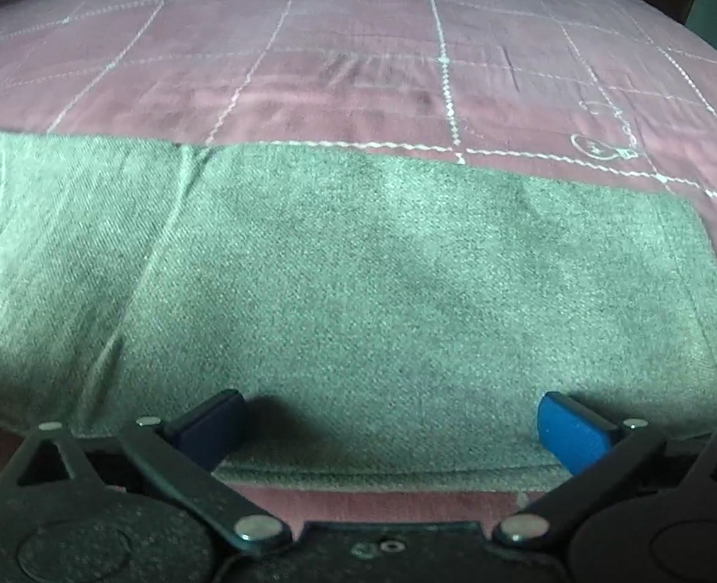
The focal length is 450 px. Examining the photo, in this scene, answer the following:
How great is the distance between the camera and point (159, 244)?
0.187 meters

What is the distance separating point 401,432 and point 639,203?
18.0cm

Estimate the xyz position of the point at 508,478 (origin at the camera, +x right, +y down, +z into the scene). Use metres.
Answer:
(0.048, 0.062, 0.132)

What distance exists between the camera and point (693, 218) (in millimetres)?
203

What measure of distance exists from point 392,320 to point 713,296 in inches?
6.44

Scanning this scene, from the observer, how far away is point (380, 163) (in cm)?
21.6

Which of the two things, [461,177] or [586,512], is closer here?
[586,512]

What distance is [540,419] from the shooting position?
13.7 centimetres

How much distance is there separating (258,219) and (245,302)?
0.142 feet

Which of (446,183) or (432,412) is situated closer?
(432,412)

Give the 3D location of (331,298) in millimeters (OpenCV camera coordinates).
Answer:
(-10, 3, 173)

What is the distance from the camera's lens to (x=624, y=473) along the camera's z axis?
65 millimetres

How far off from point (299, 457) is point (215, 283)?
79 millimetres

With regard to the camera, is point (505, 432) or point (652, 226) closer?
point (505, 432)

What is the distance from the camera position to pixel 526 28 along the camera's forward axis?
0.397 m

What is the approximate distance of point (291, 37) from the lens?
34.9cm

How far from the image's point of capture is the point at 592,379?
5.90 inches

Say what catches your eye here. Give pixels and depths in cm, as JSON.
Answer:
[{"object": "bed cover", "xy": [357, 61], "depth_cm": 32.2}, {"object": "pants", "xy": [375, 293], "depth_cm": 17.4}]
